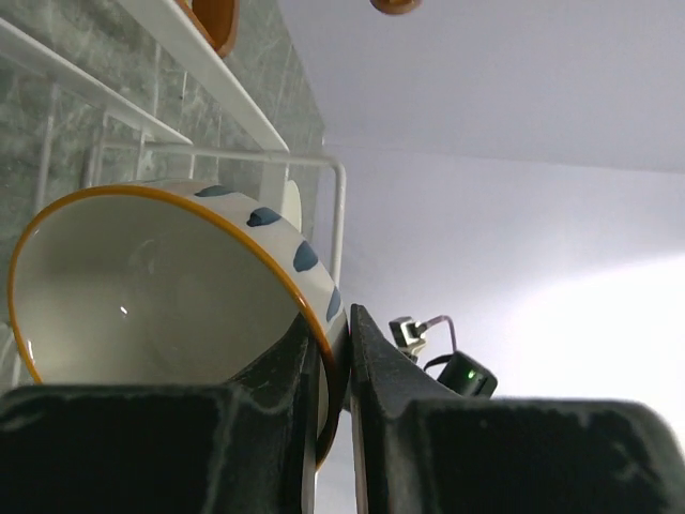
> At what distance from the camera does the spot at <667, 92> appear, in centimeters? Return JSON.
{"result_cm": 59.0}
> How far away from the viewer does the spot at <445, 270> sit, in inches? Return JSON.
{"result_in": 36.6}
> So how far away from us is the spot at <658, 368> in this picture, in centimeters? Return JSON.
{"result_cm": 87.6}
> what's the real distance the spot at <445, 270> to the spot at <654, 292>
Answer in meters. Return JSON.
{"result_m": 0.442}
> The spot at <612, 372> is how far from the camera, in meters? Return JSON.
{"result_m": 0.882}
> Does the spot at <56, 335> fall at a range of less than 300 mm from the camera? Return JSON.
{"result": true}
